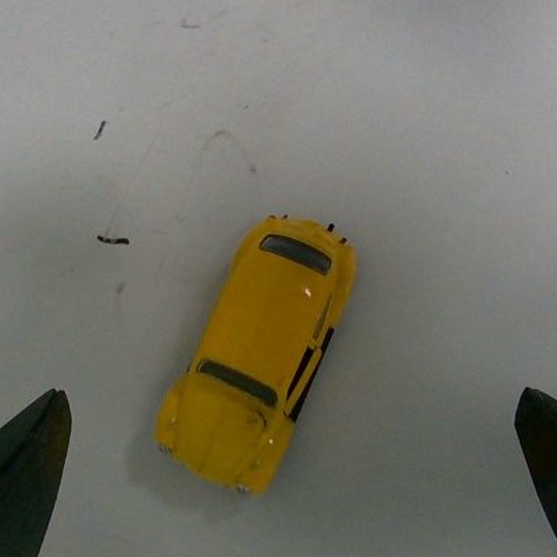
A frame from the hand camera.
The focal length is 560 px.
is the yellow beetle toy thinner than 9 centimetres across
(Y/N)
Y
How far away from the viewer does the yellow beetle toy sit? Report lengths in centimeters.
The scene depth at the yellow beetle toy is 17.4 centimetres.
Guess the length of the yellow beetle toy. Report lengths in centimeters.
The object referred to as the yellow beetle toy is roughly 9.5 centimetres long.
